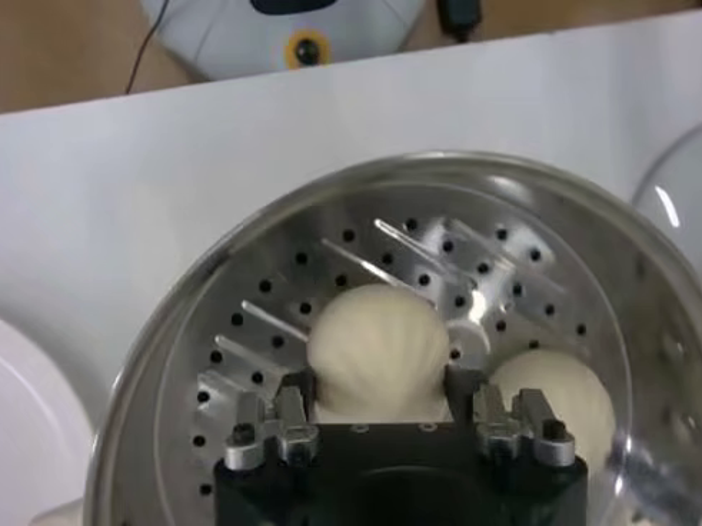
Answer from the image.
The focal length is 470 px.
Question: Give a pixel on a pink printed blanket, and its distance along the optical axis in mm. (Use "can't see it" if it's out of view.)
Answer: can't see it

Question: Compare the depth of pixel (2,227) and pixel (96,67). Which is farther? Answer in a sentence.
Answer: Between pixel (2,227) and pixel (96,67), the more distant from the lens is pixel (96,67).

